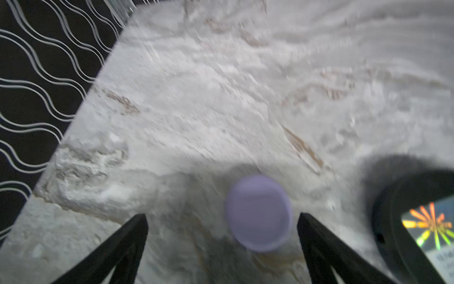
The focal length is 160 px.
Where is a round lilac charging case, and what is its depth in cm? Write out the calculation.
Pixel: (259, 213)
Endpoints: (225, 214), (292, 213)
Apparent size = √((292 − 225)² + (214 − 213)²) = 67 px
True size ≈ 5.0 cm
Distance = focal length × true size / apparent size = 160 × 5.0 / 67 = 11.9 cm
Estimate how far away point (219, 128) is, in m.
0.18
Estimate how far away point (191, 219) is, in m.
0.14
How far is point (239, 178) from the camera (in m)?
0.15
